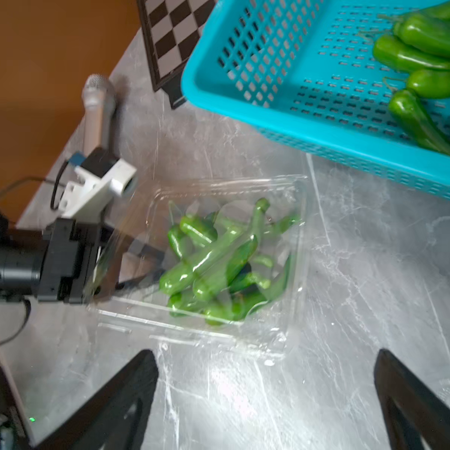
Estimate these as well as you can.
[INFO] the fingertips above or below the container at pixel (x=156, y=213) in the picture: below
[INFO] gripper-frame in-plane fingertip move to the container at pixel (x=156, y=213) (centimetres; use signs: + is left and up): [14, -5]
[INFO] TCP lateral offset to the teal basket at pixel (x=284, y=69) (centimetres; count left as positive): -2
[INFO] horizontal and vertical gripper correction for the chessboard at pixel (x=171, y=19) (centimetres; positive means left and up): [14, 17]
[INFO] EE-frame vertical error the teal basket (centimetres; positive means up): 10
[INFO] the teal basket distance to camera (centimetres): 29
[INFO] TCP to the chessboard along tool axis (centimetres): 39
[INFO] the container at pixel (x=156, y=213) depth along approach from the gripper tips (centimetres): 24
